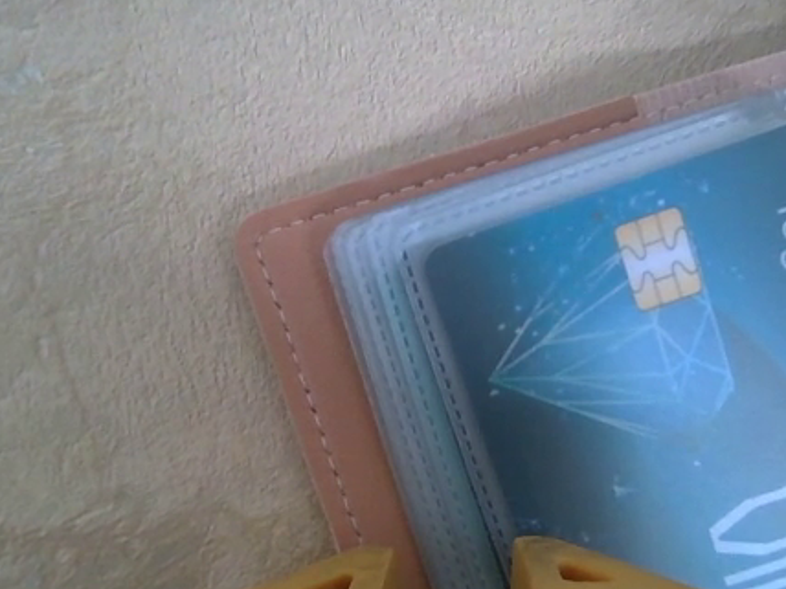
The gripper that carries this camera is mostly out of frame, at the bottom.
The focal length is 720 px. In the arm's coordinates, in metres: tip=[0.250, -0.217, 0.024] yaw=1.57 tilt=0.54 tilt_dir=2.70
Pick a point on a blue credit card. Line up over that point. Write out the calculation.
Blue credit card: pixel (669, 342)
Spot straight below the gripper: (447, 568)
Gap right in the image ≈ 0.026 m
Gap up in the image ≈ 0.030 m
Image right, in the arm's axes = (cos(yaw), sin(yaw)) = (cos(1.57), sin(1.57)) = (0.001, 1.000)
Image up, in the arm's axes = (-sin(yaw), cos(yaw)) = (-1.000, 0.001)
Move = gap right × image right + gap up × image up = 0.026 × (0.001, 1.000) + 0.030 × (-1.000, 0.001) = (-0.030, 0.026) m
Target = tip + move = (0.250, -0.217) + (-0.030, 0.026) = (0.220, -0.191) m
Length of the move = √((-0.030)² + 0.026²) = 0.040 m
Already lined up (within 0.02 m)? 0.040 ≥ 0.02, so no
